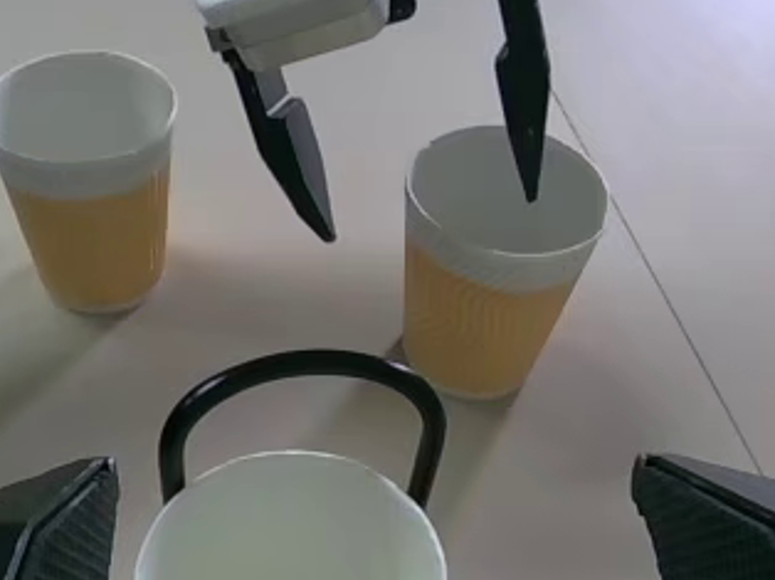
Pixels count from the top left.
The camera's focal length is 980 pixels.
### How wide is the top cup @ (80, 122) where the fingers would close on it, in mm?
62

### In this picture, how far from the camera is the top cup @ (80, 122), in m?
0.402

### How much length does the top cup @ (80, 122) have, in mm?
102

